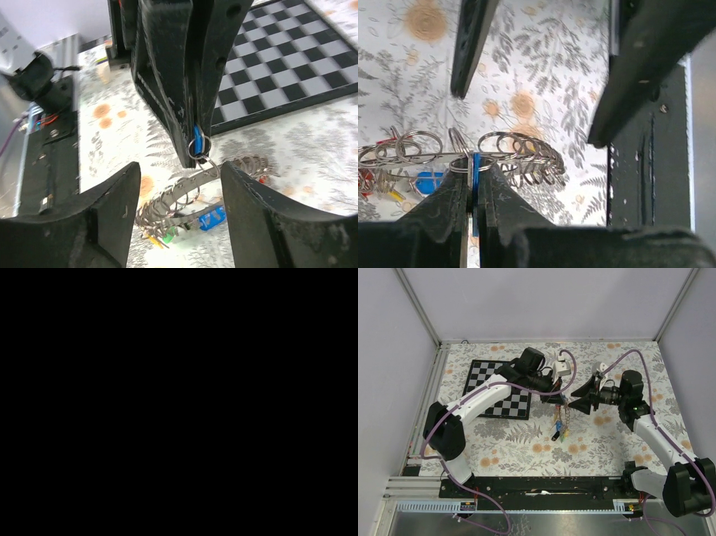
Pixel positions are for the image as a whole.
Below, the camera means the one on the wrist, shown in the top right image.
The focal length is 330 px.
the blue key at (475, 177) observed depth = 11.3cm
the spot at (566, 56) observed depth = 40.9cm
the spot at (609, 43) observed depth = 44.5cm
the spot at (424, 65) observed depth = 33.0cm
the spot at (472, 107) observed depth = 34.8cm
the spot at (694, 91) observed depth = 49.1cm
